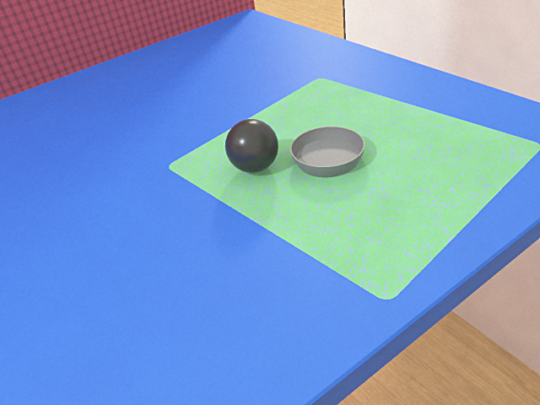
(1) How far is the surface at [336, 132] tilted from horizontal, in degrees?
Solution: 74 degrees.
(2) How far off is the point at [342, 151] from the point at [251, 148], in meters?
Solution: 0.105 meters.
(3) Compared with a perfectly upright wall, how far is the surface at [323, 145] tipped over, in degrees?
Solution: 90 degrees.
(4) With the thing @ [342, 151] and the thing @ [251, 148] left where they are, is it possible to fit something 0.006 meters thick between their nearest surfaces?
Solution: Yes.
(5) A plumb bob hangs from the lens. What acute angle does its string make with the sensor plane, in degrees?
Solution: 39 degrees.
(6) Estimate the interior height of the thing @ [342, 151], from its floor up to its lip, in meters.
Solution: 0.013 meters.
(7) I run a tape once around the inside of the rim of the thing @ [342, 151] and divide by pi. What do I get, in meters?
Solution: 0.076 meters.
